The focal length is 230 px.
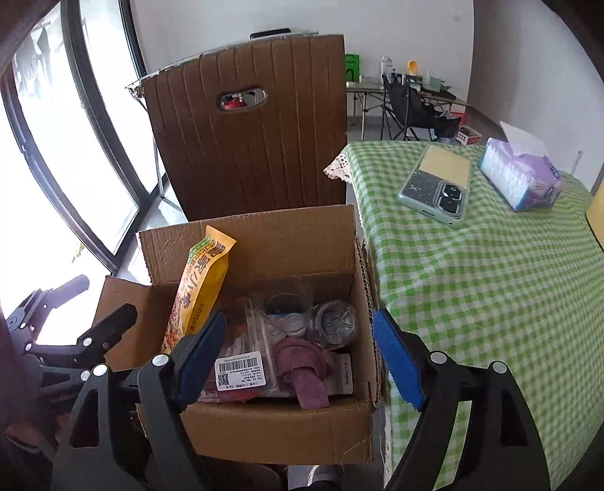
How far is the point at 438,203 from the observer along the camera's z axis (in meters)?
0.213

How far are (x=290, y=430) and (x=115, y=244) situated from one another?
1.679 m

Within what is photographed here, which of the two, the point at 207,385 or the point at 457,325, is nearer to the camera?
the point at 457,325

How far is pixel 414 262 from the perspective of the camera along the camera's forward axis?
184 mm

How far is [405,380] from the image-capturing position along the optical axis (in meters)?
0.071

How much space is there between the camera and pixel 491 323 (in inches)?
5.37

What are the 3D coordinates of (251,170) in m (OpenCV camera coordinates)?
(-0.100, -0.160, 0.443)

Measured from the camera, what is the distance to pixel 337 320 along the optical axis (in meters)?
0.268

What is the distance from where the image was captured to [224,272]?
0.244 meters

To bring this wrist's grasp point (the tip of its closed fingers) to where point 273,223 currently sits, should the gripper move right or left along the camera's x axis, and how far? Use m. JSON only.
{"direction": "left", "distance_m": 0.032}

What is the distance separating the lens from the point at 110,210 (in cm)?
118.8

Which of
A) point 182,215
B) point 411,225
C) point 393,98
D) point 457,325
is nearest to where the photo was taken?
point 457,325

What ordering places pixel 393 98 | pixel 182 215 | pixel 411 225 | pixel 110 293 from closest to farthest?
pixel 411 225 < pixel 110 293 < pixel 393 98 < pixel 182 215

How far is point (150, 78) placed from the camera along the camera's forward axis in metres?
0.295

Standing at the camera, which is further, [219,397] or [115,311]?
[219,397]

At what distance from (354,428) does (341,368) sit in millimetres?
151

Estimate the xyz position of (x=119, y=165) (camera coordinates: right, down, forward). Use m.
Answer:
(-1.252, -0.580, 1.170)

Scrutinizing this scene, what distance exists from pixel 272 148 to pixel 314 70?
0.558 feet

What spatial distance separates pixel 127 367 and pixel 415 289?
0.352 metres

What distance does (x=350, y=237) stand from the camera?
264 mm

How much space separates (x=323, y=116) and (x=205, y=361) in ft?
1.337

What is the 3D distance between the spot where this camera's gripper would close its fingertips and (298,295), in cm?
19.0

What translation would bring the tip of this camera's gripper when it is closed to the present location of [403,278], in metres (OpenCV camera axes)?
(0.083, -0.013, 0.047)

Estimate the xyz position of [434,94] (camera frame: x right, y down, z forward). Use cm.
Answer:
(109.4, -126.5, 135.1)

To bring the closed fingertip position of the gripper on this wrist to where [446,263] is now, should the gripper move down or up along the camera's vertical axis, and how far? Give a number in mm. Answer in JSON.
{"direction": "up", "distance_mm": 25}

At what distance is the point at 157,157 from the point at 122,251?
2.496 feet

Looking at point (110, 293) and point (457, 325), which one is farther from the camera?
point (110, 293)
